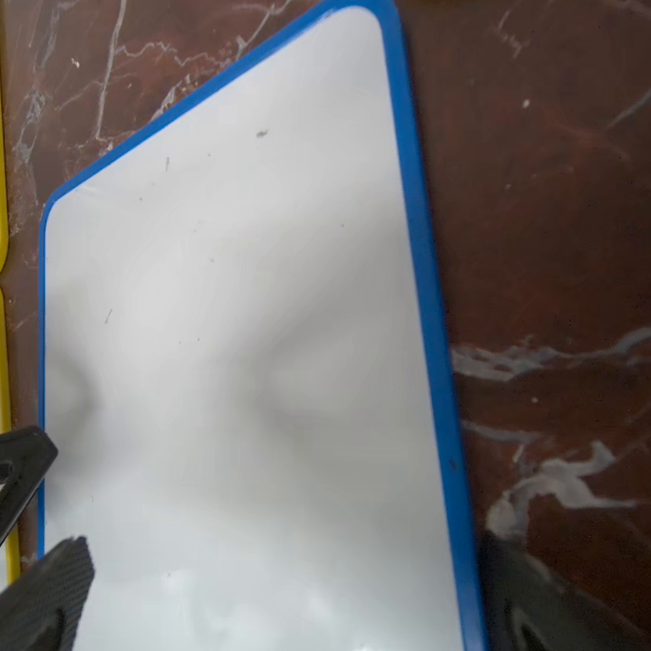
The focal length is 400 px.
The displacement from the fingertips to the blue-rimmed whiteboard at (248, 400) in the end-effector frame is 0.5 in to the left, 0.2 in up and 2.0 in forward.
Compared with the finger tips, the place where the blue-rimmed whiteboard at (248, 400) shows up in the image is higher.
